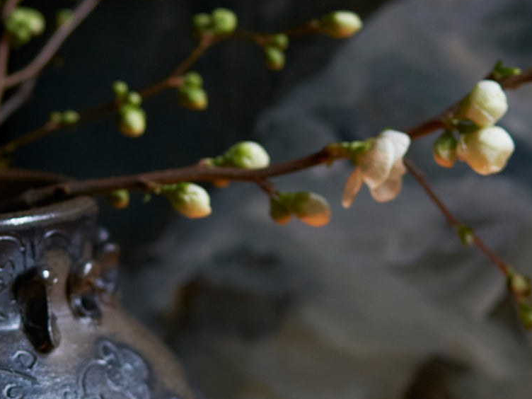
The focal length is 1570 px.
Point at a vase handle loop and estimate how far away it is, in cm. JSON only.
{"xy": [93, 277], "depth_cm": 52.0}
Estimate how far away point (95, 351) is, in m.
0.520
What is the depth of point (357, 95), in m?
0.657
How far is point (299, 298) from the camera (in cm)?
67.1
